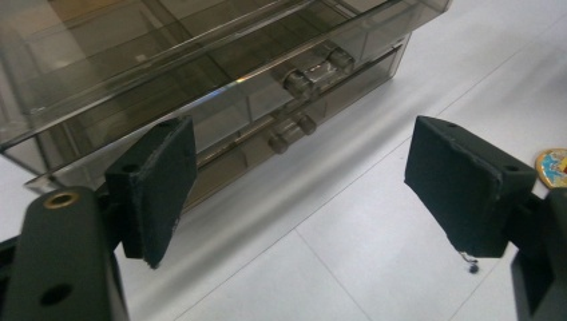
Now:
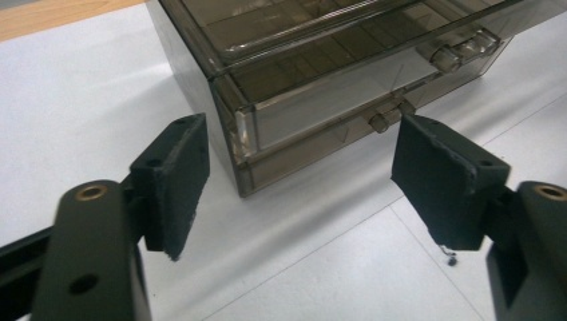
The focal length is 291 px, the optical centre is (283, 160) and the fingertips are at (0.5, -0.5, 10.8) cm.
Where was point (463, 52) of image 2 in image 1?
[317, 75]
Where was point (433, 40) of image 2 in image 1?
[284, 66]
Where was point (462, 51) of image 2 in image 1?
[315, 74]
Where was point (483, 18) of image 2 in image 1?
[337, 34]
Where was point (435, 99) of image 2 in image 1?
[345, 108]
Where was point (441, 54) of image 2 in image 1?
[294, 79]
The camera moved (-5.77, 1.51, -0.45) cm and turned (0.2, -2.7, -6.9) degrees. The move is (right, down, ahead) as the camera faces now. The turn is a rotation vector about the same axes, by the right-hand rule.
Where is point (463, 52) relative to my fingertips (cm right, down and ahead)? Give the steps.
Same point in image 1: (317, 75)
Lens distortion: small
Without the rotation = (317, 75) rotated by (-0.2, 2.7, 6.9) degrees = (341, 81)
Shift in x = 341 - 463 = -122 px
Pixels from centre = 341 - 283 = 58 px
Depth = (focal length * move right - pixels from centre * move ahead) / shift = (291 * (-5.77) - 58 * (-0.45)) / (-122) = (-1679.07 - (-26.1)) / (-122) = -1652.97 / (-122) = 13.5 cm
Right of the camera = (x - centre x) * depth / focal length = (463 - 283) * 13.5 / 291 = 8.4 cm
Down from the camera = (y - centre y) * depth / focal length = (52 - 160) * 13.5 / 291 = -5.0 cm
Offset = (right, down, depth) - fingertips = (8.4, -5.0, 13.5) - (0.5, -0.5, 10.8) = (7.9, -4.5, 2.7) cm
Would closing now pinch that exact spot? no
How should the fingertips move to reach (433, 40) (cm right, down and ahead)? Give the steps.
Same point in image 1: (284, 66)
Lens distortion: small
Without the rotation = (284, 66) rotated by (-0.2, 2.7, 6.9) degrees = (309, 69)
Shift in x = 309 - 433 = -124 px
Pixels from centre = 309 - 283 = 26 px
Depth = (focal length * move right - pixels from centre * move ahead) / shift = (291 * (-5.77) - 26 * (-0.45)) / (-124) = (-1679.07 - (-11.7)) / (-124) = -1667.37 / (-124) = 13.4 cm
Right of the camera = (x - centre x) * depth / focal length = (433 - 283) * 13.4 / 291 = 6.9 cm
Down from the camera = (y - centre y) * depth / focal length = (40 - 160) * 13.4 / 291 = -5.5 cm
Offset = (right, down, depth) - fingertips = (6.9, -5.5, 13.4) - (0.5, -0.5, 10.8) = (6.4, -5.0, 2.6) cm
Would closing now pinch that exact spot? no
